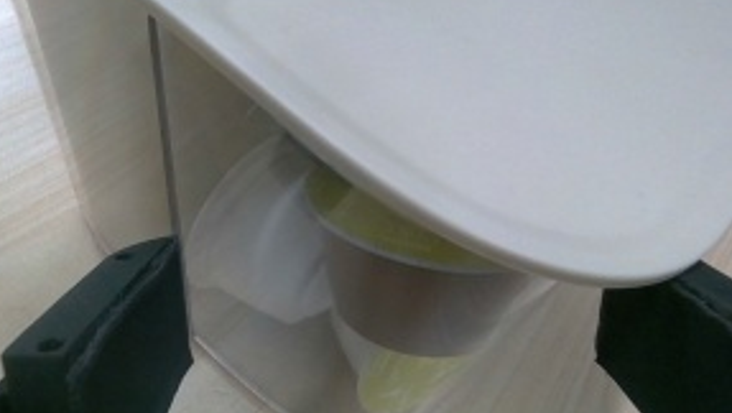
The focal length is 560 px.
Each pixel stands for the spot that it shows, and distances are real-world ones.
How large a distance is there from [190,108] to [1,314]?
11.3cm

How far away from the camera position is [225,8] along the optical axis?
7.6cm

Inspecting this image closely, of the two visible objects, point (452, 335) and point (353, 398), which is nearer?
point (452, 335)

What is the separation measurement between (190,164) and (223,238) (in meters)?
0.021

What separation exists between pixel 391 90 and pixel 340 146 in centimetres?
1.4

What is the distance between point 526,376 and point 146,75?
16.0 cm

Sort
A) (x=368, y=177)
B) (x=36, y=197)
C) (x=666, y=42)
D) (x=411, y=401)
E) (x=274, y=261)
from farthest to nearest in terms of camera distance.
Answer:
1. (x=36, y=197)
2. (x=411, y=401)
3. (x=274, y=261)
4. (x=666, y=42)
5. (x=368, y=177)

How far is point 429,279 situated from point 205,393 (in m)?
0.100

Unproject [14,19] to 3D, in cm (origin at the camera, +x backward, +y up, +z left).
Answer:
(-25.3, 8.7, 16.4)

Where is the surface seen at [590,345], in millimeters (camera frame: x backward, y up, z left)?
(-211, -53, -85)

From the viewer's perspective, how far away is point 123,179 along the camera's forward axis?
13.4cm

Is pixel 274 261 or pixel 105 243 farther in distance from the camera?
pixel 105 243

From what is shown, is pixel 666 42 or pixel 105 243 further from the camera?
pixel 105 243

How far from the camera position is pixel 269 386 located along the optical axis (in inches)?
6.56

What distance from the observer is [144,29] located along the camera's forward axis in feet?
0.312

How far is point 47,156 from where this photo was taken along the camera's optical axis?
207 millimetres

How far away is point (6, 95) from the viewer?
0.730ft

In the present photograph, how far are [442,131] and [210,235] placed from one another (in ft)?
0.243

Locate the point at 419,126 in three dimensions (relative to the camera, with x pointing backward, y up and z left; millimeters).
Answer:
(-72, 10, -7)

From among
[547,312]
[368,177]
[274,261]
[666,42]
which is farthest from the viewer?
[547,312]

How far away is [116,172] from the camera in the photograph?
0.444 feet

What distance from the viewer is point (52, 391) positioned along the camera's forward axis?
0.061 m

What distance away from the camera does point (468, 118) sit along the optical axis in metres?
0.075
